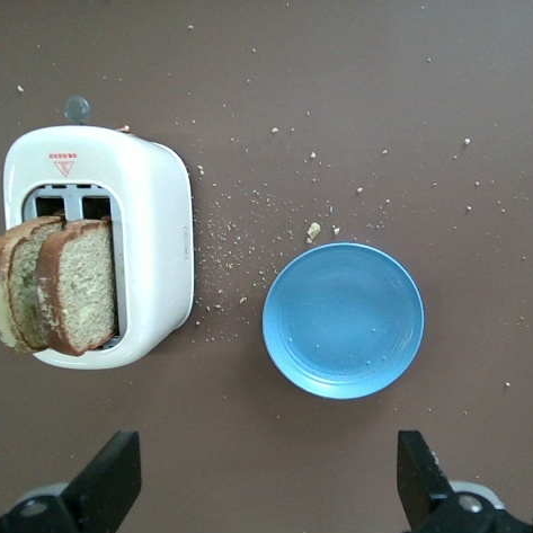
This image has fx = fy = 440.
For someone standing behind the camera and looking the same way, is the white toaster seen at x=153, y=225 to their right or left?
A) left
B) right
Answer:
A) left
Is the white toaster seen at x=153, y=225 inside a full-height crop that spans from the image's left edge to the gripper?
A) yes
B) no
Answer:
A) yes
